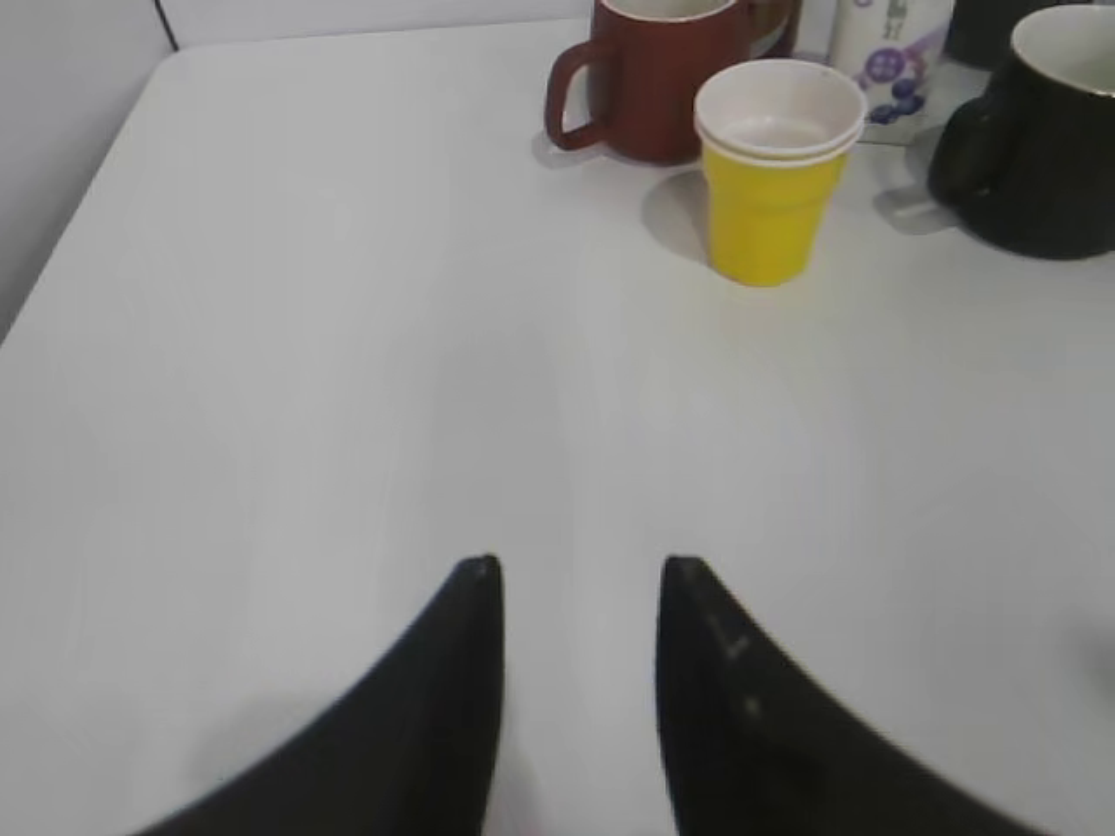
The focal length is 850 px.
the yellow cup span across: 6 cm
the yellow cup overall length: 10 cm
lens-to-yellow cup distance: 36 cm
